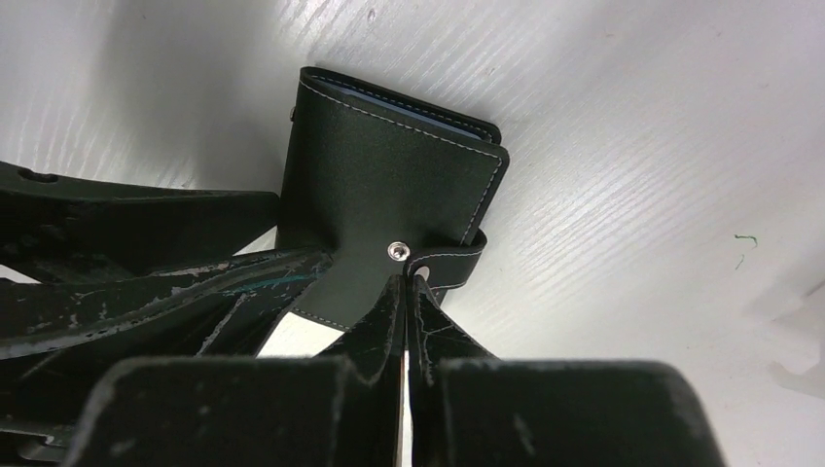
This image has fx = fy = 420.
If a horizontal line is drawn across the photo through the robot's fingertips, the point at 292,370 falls below it.
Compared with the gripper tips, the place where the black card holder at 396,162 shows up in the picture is higher.
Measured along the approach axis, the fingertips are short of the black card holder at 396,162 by 3 centimeters.
